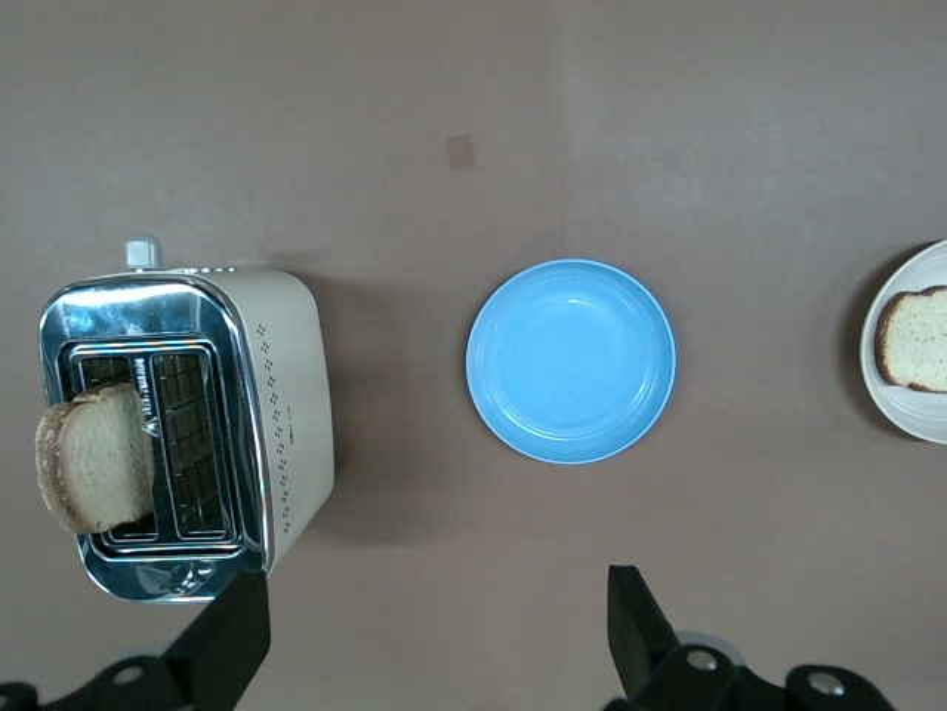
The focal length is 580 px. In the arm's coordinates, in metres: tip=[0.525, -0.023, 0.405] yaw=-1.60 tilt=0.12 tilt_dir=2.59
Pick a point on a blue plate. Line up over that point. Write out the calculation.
Blue plate: at (570, 347)
Going straight down, the gripper lands at: (491, 348)
Error right in the image ≈ 0.076 m
Error up in the image ≈ -0.001 m
Image right, in the arm's axes = (cos(yaw), sin(yaw)) = (cos(-1.60), sin(-1.60)) = (-0.029, -1.000)
Image up, in the arm's axes = (-sin(yaw), cos(yaw)) = (1.000, -0.029)
Move = error right * image right + error up * image up = 0.076 * (-0.029, -1.000) + (-0.001) * (1.000, -0.029) = (-0.003, -0.076) m
Target = tip + move = (0.525, -0.023) + (-0.003, -0.076) = (0.522, -0.099) m
Distance to move = sqrt((-0.003)^2 + (-0.076)^2) = 0.076 m
Lined up to begin with (within 0.02 m)? 0.076 >= 0.02, so no
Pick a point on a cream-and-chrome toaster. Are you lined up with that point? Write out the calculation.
Cream-and-chrome toaster: at (218, 347)
Going straight down, the gripper lands at: (491, 348)
Error right in the image ≈ -0.183 m
Error up in the image ≈ 0.031 m
Image right, in the arm's axes = (cos(yaw), sin(yaw)) = (cos(-1.60), sin(-1.60)) = (-0.029, -1.000)
Image up, in the arm's axes = (-sin(yaw), cos(yaw)) = (1.000, -0.029)
Move = error right * image right + error up * image up = -0.183 * (-0.029, -1.000) + 0.031 * (1.000, -0.029) = (0.036, 0.182) m
Target = tip + move = (0.525, -0.023) + (0.036, 0.182) = (0.561, 0.159) m
Distance to move = sqrt(0.036^2 + 0.182^2) = 0.186 m
Lined up (within 0.02 m)? 0.186 >= 0.02, so no
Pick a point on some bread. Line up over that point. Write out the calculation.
Bread: at (93, 445)
Going straight down, the gripper lands at: (491, 348)
Error right in the image ≈ -0.266 m
Error up in the image ≈ -0.032 m
Image right, in the arm's axes = (cos(yaw), sin(yaw)) = (cos(-1.60), sin(-1.60)) = (-0.029, -1.000)
Image up, in the arm's axes = (-sin(yaw), cos(yaw)) = (1.000, -0.029)
Move = error right * image right + error up * image up = -0.266 * (-0.029, -1.000) + (-0.032) * (1.000, -0.029) = (-0.024, 0.267) m
Target = tip + move = (0.525, -0.023) + (-0.024, 0.267) = (0.501, 0.244) m
Distance to move = sqrt((-0.024)^2 + 0.267^2) = 0.268 m
Lined up to begin with (within 0.02 m)? 0.268 >= 0.02, so no
